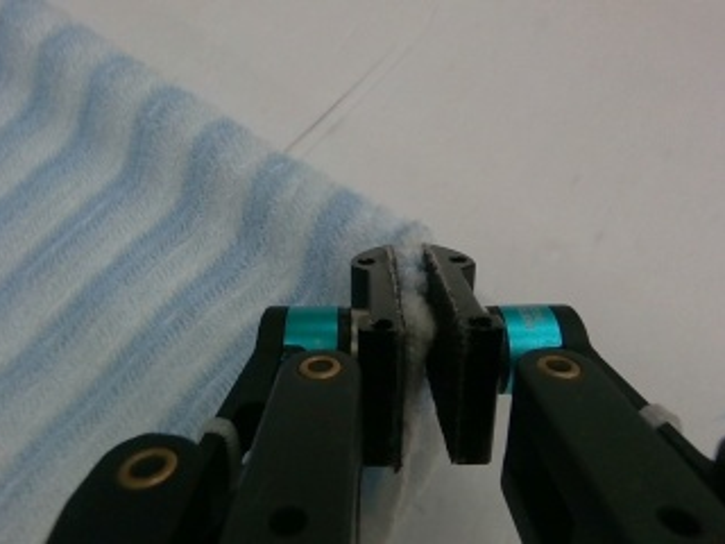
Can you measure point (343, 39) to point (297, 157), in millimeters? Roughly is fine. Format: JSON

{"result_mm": 52}

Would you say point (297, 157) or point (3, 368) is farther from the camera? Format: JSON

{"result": "point (297, 157)"}

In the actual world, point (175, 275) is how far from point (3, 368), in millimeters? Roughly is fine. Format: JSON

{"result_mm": 47}

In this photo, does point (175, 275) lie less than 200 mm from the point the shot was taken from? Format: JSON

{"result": true}

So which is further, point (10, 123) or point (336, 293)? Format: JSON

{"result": "point (10, 123)"}

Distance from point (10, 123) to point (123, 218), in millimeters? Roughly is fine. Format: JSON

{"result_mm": 65}

